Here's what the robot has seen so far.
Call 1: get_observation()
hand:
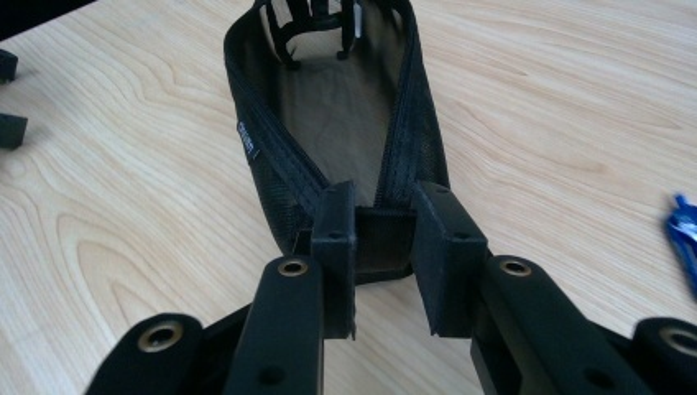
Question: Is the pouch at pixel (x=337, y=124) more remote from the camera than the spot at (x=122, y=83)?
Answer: No.

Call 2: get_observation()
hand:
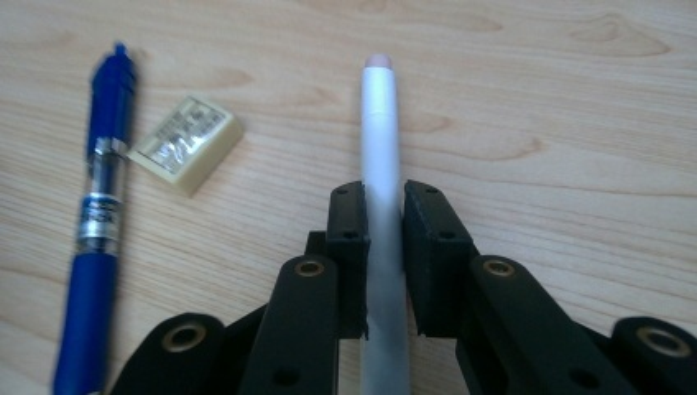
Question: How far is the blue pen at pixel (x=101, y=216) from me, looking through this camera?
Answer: Depth: 115 millimeters.

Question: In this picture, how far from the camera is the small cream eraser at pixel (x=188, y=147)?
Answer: The depth is 121 millimeters.

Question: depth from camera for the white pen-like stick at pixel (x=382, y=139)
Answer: I'd estimate 105 millimeters.

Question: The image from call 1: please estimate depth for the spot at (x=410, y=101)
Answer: The depth is 138 millimeters.

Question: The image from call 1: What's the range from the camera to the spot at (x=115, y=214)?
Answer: Close to 207 millimeters.

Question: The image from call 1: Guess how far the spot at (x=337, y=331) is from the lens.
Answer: The depth is 81 millimeters.

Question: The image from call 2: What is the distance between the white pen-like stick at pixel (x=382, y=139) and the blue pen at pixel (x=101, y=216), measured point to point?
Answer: About 93 millimeters.

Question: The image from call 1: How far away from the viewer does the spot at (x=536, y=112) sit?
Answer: I'd say 239 millimeters.

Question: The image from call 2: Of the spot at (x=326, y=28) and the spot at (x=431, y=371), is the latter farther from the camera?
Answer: No.

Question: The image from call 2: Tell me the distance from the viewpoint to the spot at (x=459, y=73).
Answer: 147 millimeters from the camera.

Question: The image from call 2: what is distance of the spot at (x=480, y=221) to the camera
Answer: The depth is 119 millimeters.

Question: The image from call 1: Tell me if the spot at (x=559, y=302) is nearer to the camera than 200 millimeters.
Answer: Yes.

